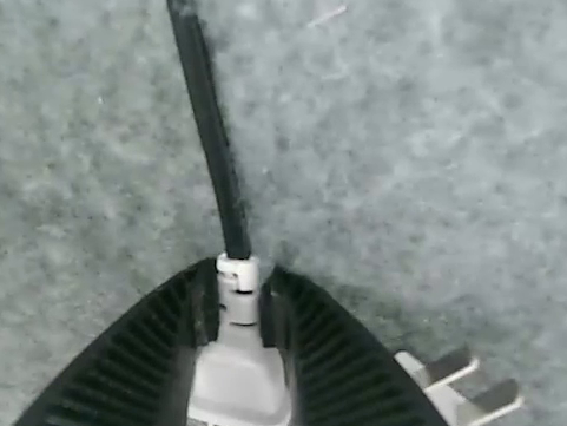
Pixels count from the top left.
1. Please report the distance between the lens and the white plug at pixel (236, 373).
11.1 centimetres
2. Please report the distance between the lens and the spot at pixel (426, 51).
8.2 centimetres
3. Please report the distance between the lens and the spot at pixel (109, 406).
8.6 centimetres
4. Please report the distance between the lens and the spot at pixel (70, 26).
9.3 centimetres
